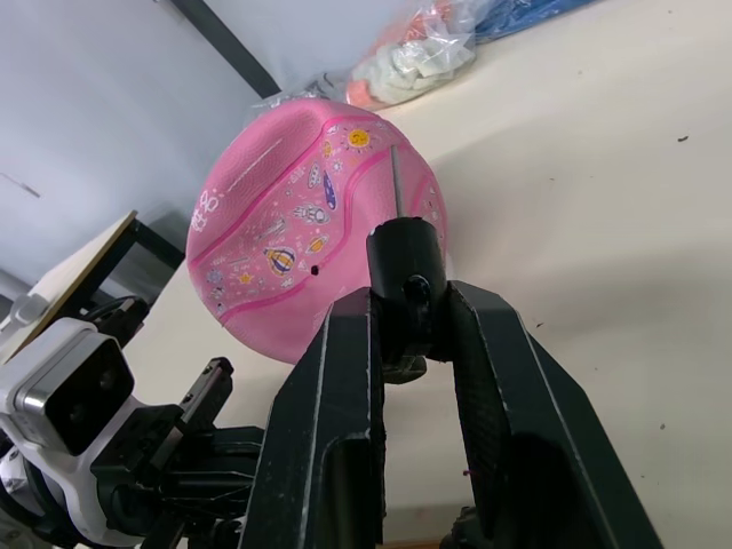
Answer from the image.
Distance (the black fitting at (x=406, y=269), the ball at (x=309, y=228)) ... 0.209 m
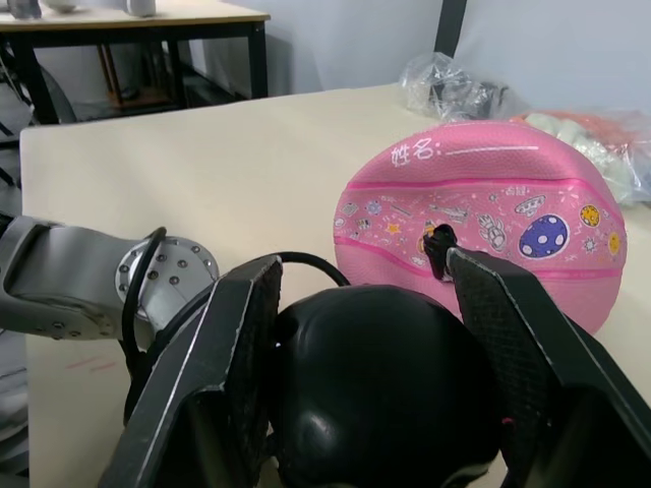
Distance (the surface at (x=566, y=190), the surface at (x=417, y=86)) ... 0.583 m
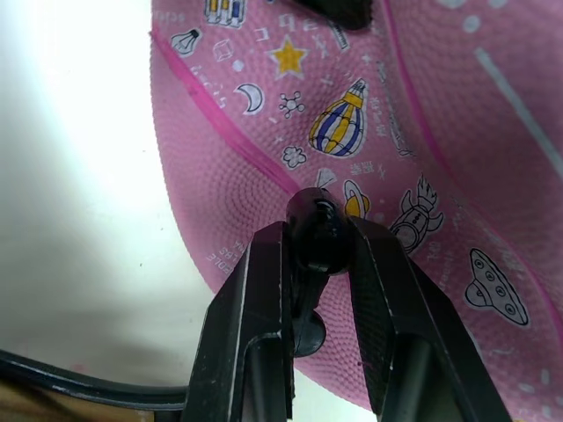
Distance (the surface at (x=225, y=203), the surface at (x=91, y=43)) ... 0.103 m
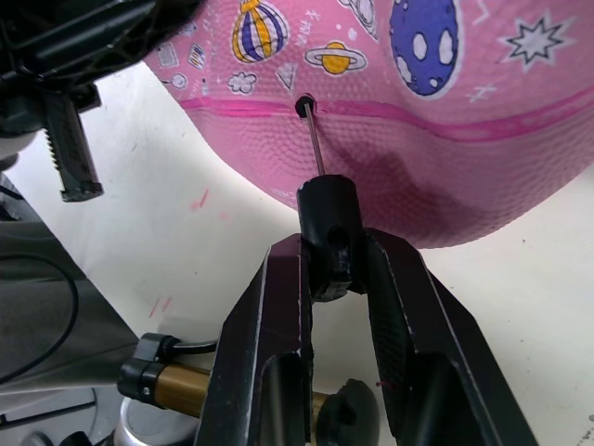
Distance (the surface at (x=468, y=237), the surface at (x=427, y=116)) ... 0.036 m
